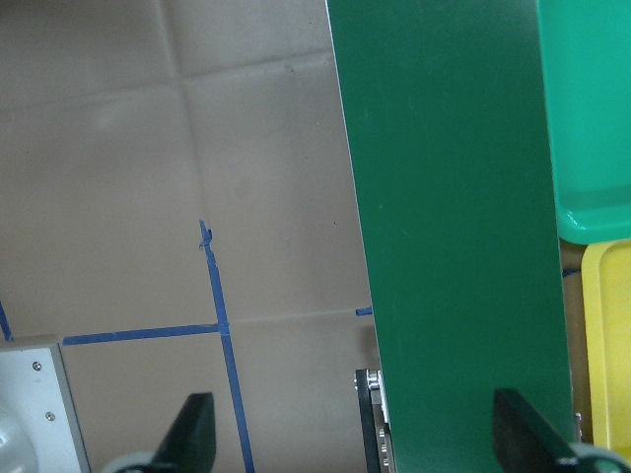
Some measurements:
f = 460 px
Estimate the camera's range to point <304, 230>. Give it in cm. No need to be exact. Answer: 44 cm
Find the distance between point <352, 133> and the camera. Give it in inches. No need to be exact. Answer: 14 in
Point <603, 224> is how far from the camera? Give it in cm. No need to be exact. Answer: 38 cm
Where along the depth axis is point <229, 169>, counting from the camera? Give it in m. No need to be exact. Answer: 0.44 m
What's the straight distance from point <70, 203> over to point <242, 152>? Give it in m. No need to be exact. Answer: 0.19 m
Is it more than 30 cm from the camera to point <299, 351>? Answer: yes
